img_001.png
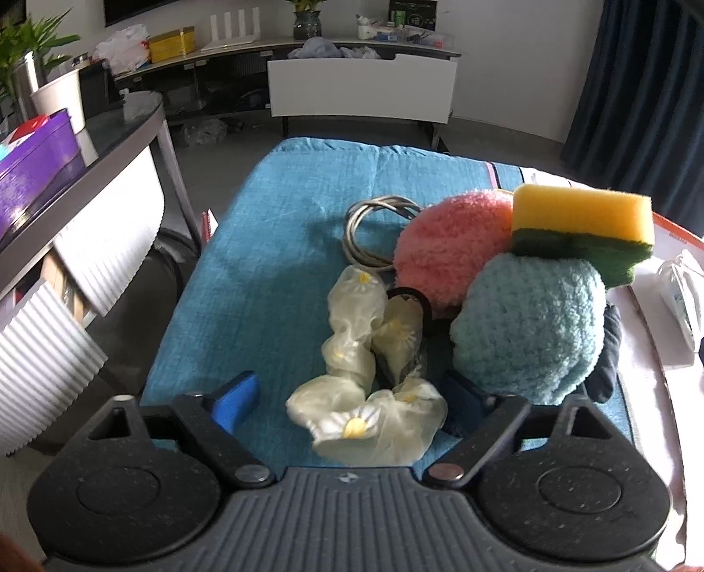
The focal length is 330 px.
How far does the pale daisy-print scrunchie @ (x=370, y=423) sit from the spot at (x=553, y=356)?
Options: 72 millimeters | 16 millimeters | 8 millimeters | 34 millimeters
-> 72 millimeters
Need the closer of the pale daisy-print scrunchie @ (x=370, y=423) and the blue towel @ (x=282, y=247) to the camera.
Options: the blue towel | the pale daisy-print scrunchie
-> the pale daisy-print scrunchie
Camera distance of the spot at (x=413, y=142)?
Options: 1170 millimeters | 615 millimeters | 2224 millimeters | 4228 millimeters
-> 1170 millimeters
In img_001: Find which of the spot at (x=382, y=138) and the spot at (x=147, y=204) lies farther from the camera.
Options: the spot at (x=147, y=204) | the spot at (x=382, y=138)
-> the spot at (x=382, y=138)
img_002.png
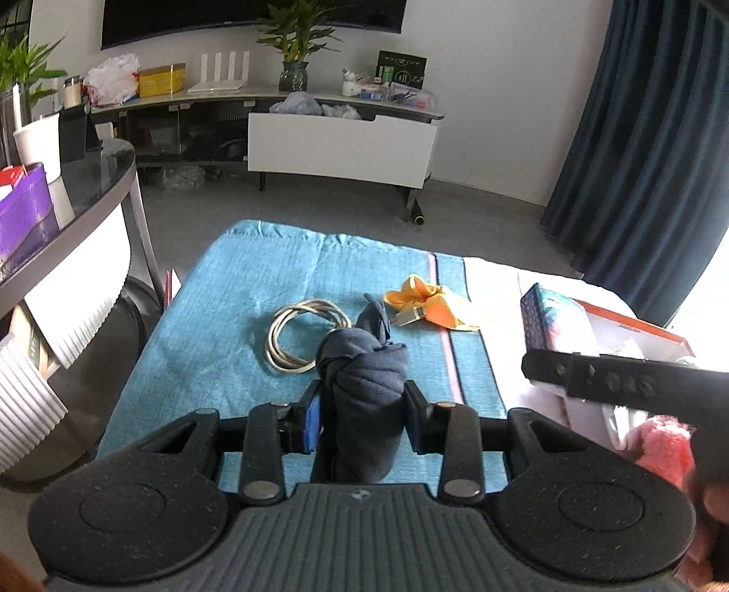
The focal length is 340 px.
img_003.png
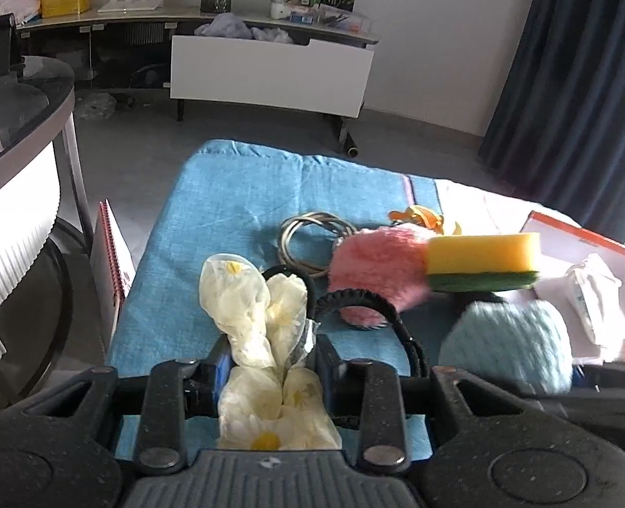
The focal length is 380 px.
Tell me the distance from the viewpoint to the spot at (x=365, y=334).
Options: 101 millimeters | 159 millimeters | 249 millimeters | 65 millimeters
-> 249 millimeters
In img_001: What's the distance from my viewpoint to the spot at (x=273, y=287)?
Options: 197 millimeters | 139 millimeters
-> 197 millimeters
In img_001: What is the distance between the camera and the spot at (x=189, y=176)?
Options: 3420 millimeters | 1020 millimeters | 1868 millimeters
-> 1020 millimeters
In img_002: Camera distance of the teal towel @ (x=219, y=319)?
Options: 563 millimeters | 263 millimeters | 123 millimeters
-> 263 millimeters
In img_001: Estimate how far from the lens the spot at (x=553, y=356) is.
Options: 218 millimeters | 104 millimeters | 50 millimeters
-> 104 millimeters
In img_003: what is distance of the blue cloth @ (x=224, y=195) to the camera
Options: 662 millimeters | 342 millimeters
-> 342 millimeters
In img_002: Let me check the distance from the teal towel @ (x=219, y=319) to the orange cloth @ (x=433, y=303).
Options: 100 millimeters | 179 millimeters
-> 179 millimeters
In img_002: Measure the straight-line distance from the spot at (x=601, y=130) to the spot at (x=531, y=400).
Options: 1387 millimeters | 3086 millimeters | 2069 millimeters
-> 1387 millimeters
